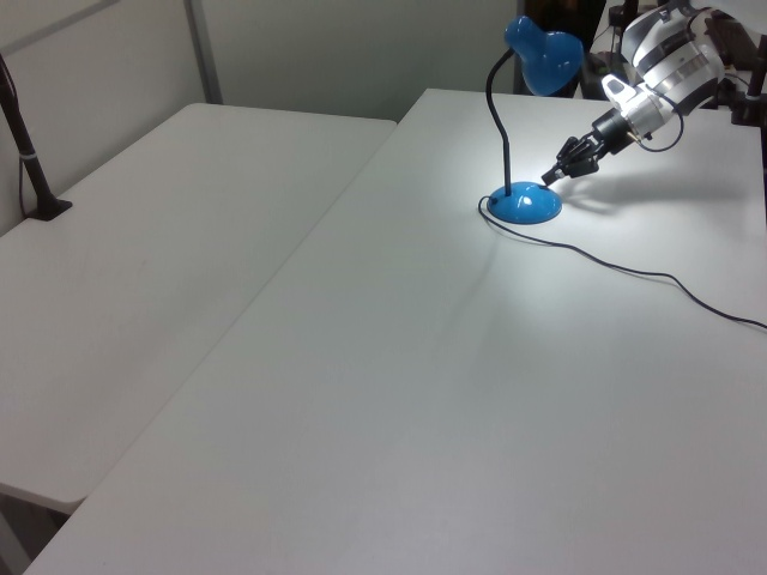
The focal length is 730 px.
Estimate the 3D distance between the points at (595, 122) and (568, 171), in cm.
10.0
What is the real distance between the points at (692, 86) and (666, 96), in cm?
4.3
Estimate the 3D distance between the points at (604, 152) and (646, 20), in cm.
23.8
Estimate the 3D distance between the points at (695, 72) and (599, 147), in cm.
20.7
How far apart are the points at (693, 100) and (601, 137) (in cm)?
17.4
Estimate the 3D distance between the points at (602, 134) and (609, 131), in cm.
1.4
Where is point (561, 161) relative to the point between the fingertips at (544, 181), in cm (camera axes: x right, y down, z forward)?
2.9, -3.6, -1.5
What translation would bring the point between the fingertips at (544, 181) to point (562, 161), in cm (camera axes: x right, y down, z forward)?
3.0, -3.6, -1.6
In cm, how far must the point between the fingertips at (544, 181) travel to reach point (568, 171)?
5.4
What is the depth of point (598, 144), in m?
1.342
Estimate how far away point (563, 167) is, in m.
1.371
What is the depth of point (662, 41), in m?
1.192
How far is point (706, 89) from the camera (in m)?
1.195
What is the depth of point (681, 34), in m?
1.196
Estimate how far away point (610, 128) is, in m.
1.324
